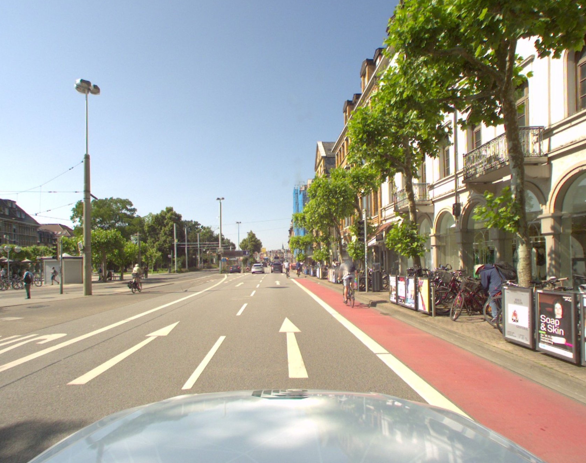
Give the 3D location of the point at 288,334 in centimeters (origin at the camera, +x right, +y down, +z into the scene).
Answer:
(-11, 215, 700)

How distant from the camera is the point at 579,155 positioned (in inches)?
403

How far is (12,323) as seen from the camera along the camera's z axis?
9.61 meters

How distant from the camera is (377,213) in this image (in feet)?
95.5

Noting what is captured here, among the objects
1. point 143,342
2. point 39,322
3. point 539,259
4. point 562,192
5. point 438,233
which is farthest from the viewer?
point 438,233

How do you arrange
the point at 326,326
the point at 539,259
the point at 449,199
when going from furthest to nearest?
1. the point at 449,199
2. the point at 539,259
3. the point at 326,326

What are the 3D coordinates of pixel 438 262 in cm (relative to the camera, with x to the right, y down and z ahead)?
(761, 166, 1836)

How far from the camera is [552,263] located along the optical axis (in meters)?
11.0

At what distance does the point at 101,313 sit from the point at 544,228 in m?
14.9

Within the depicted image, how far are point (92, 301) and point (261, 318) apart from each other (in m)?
11.0

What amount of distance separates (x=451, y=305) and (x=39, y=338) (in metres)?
9.77

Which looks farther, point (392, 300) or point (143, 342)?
point (392, 300)

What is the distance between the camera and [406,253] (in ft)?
43.1

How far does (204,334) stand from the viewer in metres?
7.13

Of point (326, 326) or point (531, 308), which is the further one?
point (326, 326)

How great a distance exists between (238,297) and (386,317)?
7847 mm

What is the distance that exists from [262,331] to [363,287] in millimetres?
11013

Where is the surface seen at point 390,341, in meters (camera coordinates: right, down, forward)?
(1.82, 2.07, 6.41)

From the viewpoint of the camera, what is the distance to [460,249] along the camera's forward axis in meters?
16.1

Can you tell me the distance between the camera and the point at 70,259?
33549 mm

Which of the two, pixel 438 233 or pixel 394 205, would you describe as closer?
pixel 438 233

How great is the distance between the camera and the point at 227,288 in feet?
73.9

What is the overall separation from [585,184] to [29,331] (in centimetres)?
1594
